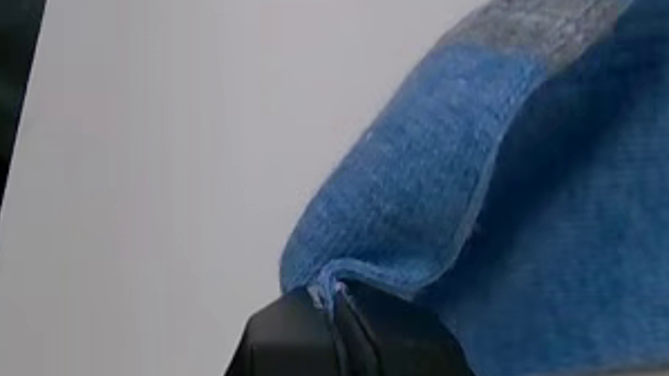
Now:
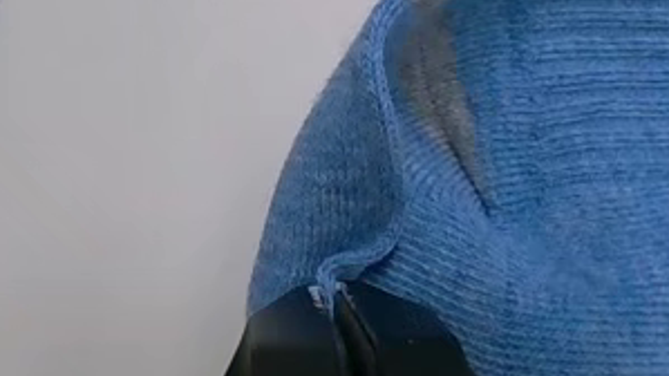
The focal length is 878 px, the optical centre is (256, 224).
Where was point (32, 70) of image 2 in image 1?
[31, 288]
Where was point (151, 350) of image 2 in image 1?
out of view
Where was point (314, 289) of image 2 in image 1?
on the gripper
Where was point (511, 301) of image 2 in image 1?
out of view
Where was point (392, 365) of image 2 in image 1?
on the gripper
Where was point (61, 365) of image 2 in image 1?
out of view
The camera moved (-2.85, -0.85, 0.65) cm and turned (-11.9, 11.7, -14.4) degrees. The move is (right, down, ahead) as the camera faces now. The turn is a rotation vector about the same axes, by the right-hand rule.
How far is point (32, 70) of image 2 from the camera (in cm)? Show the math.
Same point in image 1: (31, 288)
Lens distortion: small
With the camera's turn undone = (31, 288) rotated by (11.9, -11.7, 14.4) degrees = (-163, 16)
Shift in x = -163 - 32 = -195 px
Pixels from centre = -163 - 256 = -419 px
Depth = (focal length × move right - pixels from centre × move ahead) / shift = (878 × (-2.85) - (-419) × 0.65) / (-195) = (-2502.3 - (-272.35)) / (-195) = -2229.95 / (-195) = 11.4 cm
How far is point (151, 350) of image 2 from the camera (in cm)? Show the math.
Same point in image 1: out of view, so can't triangulate
Depth ≈ 10.8 cm
